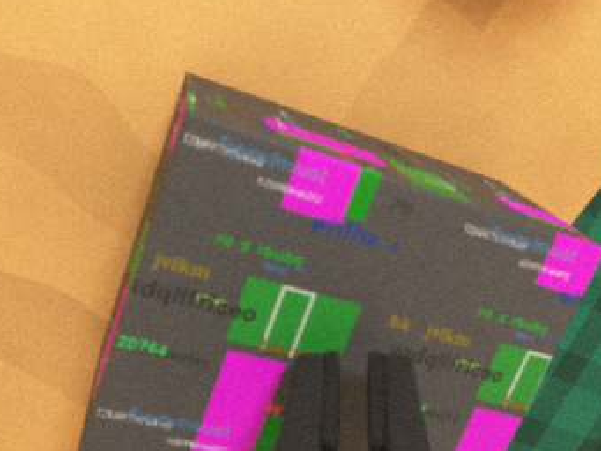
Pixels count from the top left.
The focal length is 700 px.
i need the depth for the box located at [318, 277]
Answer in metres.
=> 0.122 m.
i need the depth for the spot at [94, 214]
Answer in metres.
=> 0.164 m.
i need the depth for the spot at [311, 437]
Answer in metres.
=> 0.105 m.
